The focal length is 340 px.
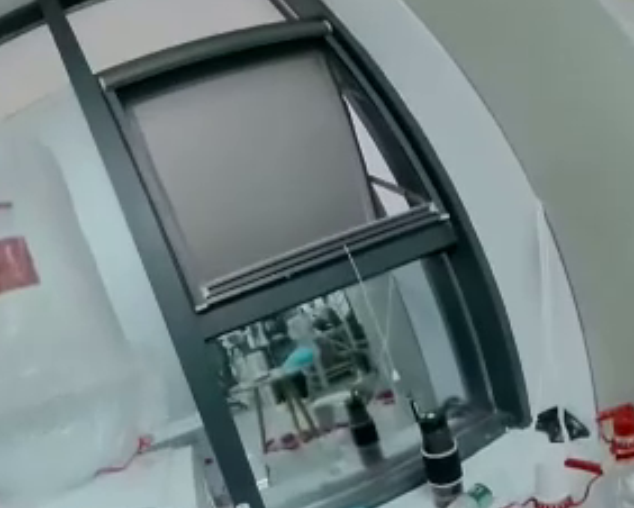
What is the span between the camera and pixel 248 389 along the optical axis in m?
1.043

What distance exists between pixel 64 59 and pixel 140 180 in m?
0.593

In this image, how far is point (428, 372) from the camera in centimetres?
141.2

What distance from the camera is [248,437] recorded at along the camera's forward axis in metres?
1.013

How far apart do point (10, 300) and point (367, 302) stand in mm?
1241

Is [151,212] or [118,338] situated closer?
[118,338]

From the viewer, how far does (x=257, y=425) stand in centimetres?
104.6

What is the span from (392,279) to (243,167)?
2.405ft

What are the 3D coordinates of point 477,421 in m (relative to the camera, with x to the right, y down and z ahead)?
(0.597, 0.529, 1.152)

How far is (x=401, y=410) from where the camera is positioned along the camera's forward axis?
52.65 inches

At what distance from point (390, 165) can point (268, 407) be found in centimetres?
93.8

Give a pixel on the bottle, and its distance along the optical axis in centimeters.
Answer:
(1, 327), 20.2 centimeters

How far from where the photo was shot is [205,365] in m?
0.783

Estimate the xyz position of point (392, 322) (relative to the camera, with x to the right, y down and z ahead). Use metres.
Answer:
(0.309, 0.263, 1.441)

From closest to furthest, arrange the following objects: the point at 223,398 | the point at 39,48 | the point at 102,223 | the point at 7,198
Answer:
1. the point at 7,198
2. the point at 223,398
3. the point at 102,223
4. the point at 39,48

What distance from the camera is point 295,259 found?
966 mm

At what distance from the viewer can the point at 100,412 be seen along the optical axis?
25.0cm

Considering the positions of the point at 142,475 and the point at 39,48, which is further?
the point at 39,48
